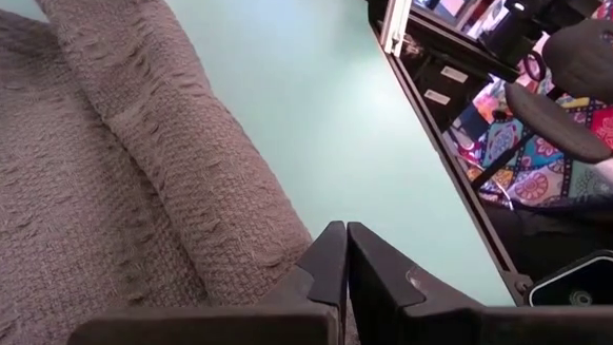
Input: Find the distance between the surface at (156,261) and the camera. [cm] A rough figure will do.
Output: 13 cm
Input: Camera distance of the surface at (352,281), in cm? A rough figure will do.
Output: 9 cm
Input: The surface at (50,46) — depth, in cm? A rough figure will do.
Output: 17 cm
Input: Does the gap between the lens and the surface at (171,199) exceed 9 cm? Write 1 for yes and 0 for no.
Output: 1
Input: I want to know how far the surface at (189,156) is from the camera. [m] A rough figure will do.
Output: 0.13 m
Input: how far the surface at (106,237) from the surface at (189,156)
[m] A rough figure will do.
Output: 0.04 m
